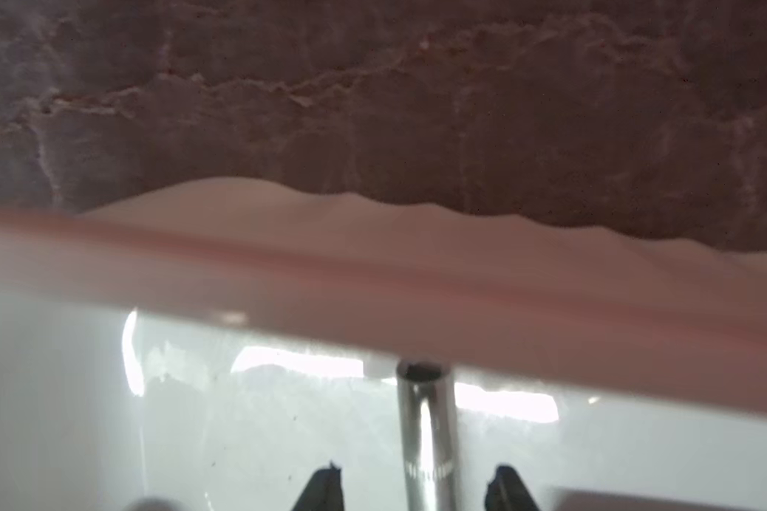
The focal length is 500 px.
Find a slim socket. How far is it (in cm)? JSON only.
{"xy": [429, 473], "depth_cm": 10.9}
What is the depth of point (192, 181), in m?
0.109
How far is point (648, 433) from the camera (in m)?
0.111
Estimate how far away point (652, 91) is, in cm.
9.4
